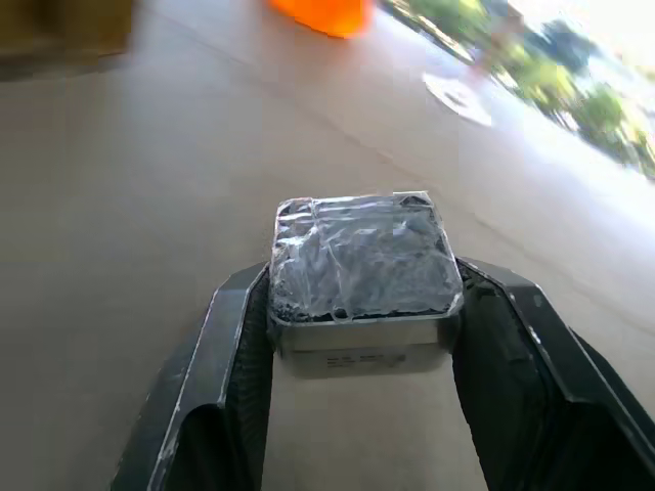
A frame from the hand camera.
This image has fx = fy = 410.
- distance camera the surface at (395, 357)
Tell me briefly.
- It's roughly 0.089 meters from the lens.
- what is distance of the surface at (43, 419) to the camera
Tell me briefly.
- 0.084 meters from the camera.
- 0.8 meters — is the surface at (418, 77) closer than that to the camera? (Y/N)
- Y
